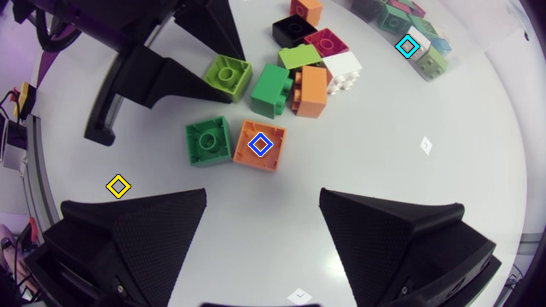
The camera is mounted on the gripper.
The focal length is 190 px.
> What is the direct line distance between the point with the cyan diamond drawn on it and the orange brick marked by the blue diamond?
~20.7 centimeters.
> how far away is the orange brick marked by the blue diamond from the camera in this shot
~14.3 centimeters.
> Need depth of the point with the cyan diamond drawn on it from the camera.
~16.2 centimeters.
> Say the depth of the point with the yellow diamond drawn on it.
~15.4 centimeters.
